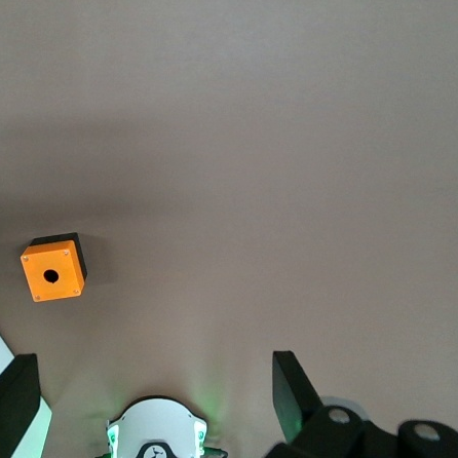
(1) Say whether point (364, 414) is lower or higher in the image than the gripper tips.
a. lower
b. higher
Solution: a
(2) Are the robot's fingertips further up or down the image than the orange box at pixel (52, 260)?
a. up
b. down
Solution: b
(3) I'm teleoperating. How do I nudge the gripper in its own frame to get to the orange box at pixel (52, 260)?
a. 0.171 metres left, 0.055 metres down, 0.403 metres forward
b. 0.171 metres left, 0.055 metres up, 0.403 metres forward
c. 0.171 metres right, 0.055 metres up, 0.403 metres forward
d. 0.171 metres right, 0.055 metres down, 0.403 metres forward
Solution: a
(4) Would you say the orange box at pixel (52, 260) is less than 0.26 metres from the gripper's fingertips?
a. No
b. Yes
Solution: a
